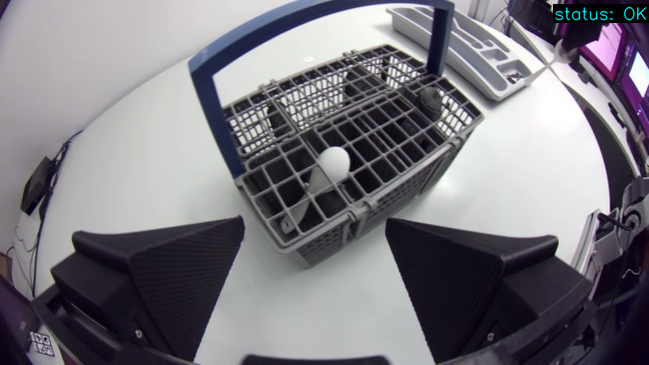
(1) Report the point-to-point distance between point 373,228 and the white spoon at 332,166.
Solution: 0.123 m
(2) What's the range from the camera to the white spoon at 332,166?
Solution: 0.154 m
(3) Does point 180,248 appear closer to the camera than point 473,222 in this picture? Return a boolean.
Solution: true
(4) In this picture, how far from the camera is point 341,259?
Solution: 0.232 m
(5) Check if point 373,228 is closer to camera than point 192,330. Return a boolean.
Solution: false
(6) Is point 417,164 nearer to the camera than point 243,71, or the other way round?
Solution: point 417,164
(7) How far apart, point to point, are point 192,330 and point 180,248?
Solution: 0.034 m
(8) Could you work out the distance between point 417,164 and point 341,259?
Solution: 0.138 m
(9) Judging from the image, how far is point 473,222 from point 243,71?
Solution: 0.485 m
